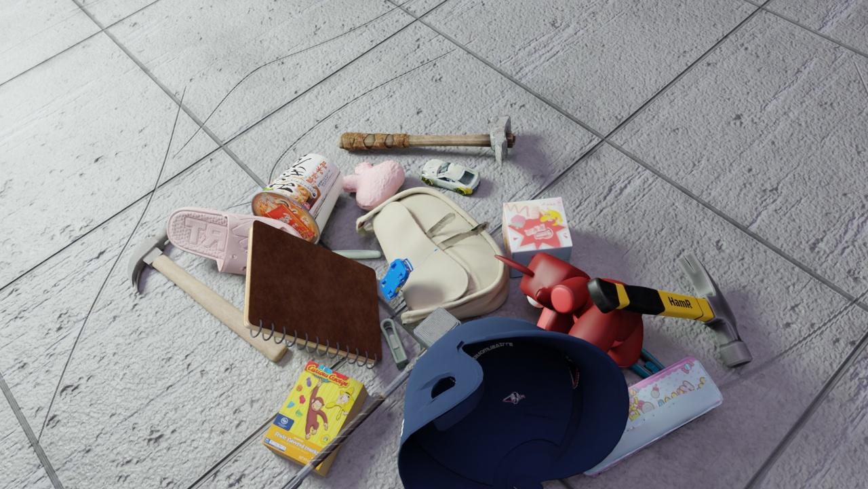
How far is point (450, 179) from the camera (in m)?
1.060
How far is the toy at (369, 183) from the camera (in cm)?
107.0
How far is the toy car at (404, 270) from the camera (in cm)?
90.9
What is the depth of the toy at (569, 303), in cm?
85.2
